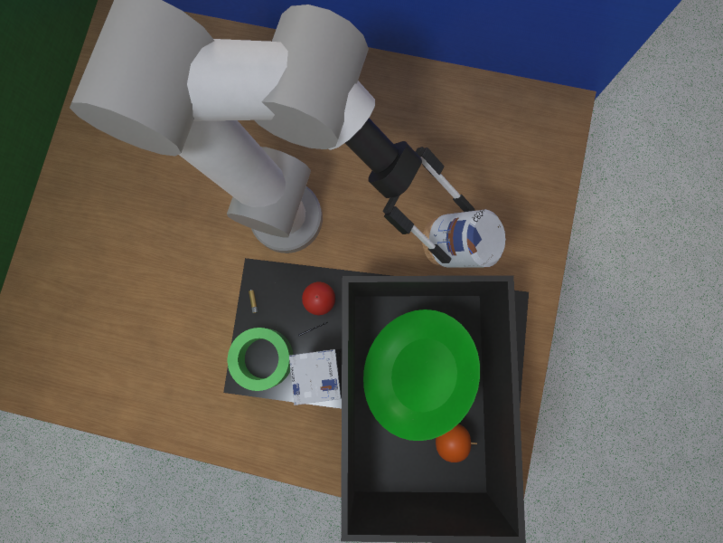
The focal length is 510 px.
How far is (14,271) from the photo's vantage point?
3.352ft

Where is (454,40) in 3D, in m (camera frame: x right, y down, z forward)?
(0.179, -0.447, 0.978)

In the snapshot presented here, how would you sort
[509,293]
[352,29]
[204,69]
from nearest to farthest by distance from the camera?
[204,69]
[352,29]
[509,293]

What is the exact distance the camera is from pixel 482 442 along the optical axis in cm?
93.8

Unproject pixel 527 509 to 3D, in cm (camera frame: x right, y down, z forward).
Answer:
(54.8, 78.5, 167.1)

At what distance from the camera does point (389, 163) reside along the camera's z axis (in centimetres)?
63.7

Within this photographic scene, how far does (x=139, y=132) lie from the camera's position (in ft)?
1.649

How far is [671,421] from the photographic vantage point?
1696 millimetres

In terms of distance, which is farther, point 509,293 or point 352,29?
point 509,293

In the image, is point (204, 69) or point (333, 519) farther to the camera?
point (333, 519)

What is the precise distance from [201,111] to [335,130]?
14.3 centimetres

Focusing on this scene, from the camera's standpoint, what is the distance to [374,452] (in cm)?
94.2

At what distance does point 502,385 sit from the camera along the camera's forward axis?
31.39 inches

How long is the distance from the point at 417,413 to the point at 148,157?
2.435 ft

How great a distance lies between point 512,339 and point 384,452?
1.161 feet

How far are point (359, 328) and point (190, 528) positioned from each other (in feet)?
3.898

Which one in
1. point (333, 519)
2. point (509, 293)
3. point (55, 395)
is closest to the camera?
point (509, 293)

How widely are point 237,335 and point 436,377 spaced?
40.5 centimetres

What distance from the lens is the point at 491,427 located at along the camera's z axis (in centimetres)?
88.3

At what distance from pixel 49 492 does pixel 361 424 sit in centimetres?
140.6

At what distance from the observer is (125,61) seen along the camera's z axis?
465 millimetres

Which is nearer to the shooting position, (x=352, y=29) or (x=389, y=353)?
(x=352, y=29)

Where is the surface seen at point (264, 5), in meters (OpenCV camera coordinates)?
(-0.194, -0.530, 1.009)
